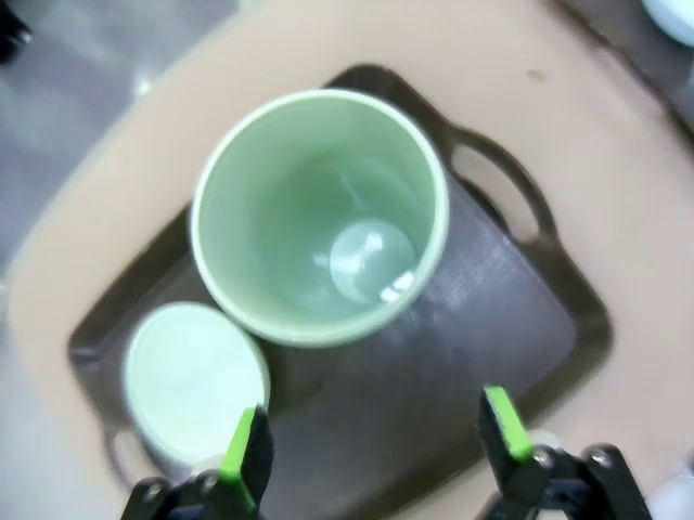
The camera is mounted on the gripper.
Query: Quick one: depth of the spot at 501,41?
Result: That's 28 cm.
Query: What's the straight distance from the spot at 176,347 over to the spot at 590,125?
Result: It's about 37 cm.
Query: Compute the depth of the spot at 474,80 in camera coordinates.
Result: 28 cm.
Query: For this image, determine the depth of the spot at 590,125.
Result: 26 cm from the camera.
Query: How far is the spot at 501,41 located from the spot at 657,281?
Result: Roughly 24 cm in a straight line.
